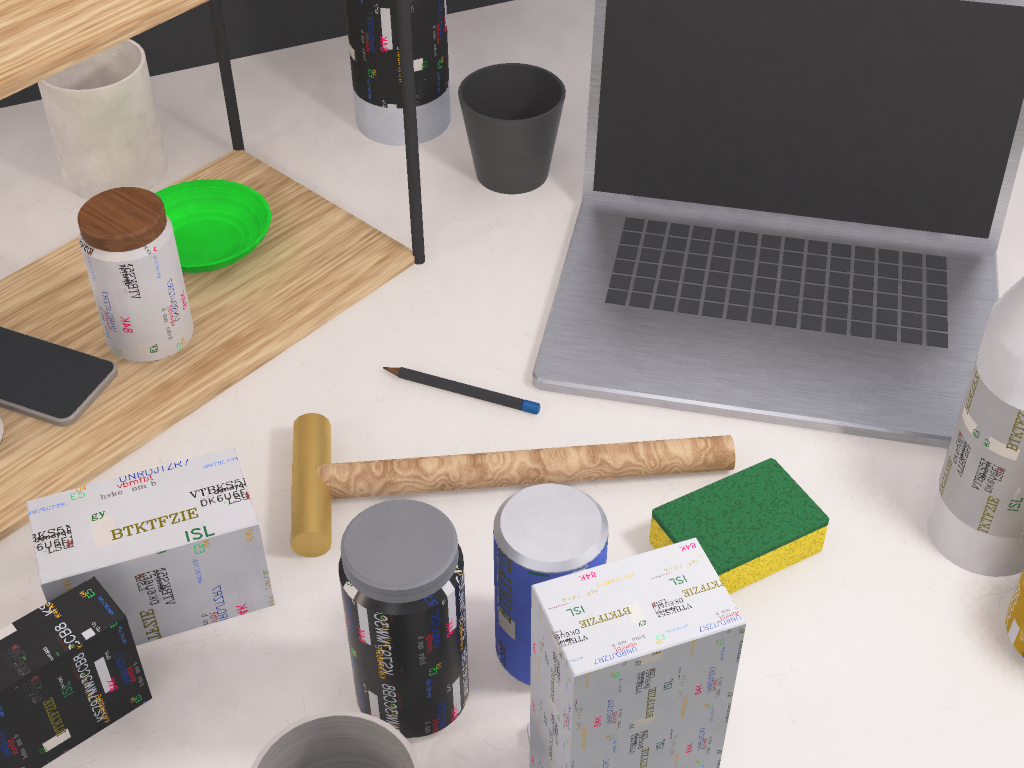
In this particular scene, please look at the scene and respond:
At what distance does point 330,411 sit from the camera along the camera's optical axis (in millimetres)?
1043

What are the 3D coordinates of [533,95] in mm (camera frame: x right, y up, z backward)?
(19, 253, -1240)

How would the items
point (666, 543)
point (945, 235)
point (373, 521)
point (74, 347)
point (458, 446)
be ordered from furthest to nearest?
point (945, 235), point (74, 347), point (458, 446), point (666, 543), point (373, 521)

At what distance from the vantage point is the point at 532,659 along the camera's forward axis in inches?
29.51

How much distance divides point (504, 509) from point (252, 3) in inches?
29.37

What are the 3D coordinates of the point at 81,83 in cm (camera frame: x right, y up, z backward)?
(-37.7, 26.3, -123.8)

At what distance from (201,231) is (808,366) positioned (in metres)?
0.509

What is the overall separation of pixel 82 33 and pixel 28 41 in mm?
31

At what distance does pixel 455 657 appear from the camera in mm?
807

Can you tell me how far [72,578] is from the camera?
0.832 meters

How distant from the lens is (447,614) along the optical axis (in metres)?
0.773

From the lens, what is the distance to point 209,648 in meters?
0.892

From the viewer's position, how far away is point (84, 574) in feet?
2.735

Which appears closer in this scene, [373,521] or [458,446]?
[373,521]

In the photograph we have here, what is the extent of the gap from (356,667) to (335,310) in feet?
1.232

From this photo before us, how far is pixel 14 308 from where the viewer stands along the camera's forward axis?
1.116 m

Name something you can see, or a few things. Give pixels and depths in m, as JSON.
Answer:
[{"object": "mug", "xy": [106, 122], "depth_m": 1.175}, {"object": "cup", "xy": [512, 143], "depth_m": 1.185}]

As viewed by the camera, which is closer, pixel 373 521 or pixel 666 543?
pixel 373 521
